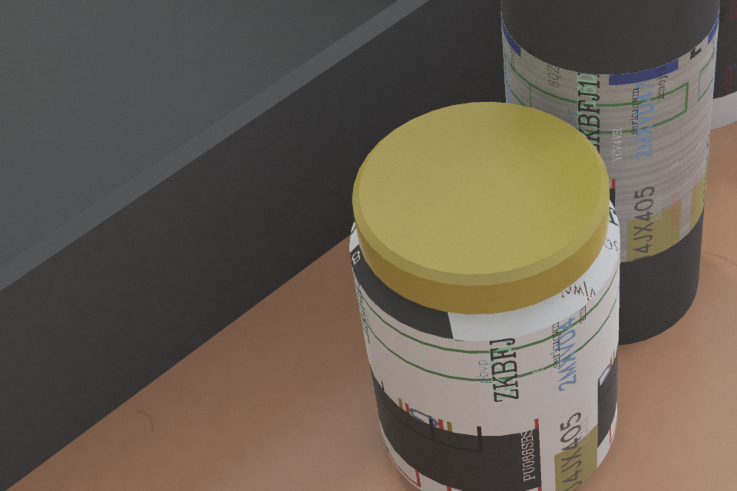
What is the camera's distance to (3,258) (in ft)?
1.757

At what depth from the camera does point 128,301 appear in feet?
1.528

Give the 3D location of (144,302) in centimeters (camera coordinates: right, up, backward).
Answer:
(-7.0, -1.8, -47.1)

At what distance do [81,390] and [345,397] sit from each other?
8.3cm

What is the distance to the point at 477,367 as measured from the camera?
38.9 centimetres

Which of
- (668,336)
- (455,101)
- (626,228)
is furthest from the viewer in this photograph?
(455,101)

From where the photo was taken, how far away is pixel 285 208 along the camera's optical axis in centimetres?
49.6

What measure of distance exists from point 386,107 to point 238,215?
2.57 inches

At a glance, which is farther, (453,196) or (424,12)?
(424,12)

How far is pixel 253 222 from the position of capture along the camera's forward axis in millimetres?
488

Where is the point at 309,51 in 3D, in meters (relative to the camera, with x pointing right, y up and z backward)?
(-0.023, 0.077, -0.594)

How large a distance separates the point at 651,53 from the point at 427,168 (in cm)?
6.6

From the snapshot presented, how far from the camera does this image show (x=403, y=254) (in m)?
0.376

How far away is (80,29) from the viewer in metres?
0.620

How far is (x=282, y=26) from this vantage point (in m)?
0.607

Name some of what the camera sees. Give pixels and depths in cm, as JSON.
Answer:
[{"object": "jar", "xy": [489, 298], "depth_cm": 37.3}]

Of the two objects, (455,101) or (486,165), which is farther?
(455,101)

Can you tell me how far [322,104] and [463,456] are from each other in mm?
128
